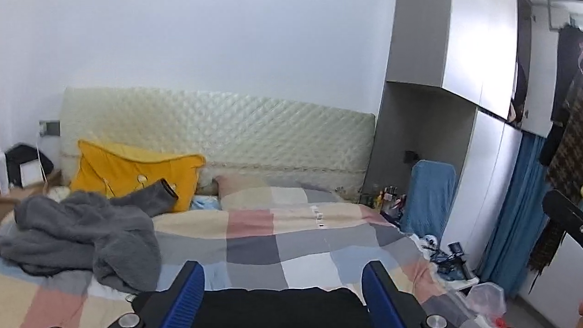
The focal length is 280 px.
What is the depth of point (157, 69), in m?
1.239
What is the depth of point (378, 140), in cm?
164.8
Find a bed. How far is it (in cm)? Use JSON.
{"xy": [55, 316], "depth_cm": 47.8}
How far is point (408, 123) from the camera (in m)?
1.675
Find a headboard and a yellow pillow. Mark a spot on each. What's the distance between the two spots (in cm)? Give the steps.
Headboard: at (217, 131), depth ≈ 136.1 cm
Yellow pillow: at (133, 174), depth ≈ 116.1 cm
Difference across the image ≈ 41.5 cm
Depth difference = 136.1 − 116.1 = 20.0 cm
Straight-line distance = √(difference across the image² + depth difference²) = √(41.5² + 20.0²) = 46.1 cm
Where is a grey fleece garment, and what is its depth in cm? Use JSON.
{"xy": [78, 237], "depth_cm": 69.3}
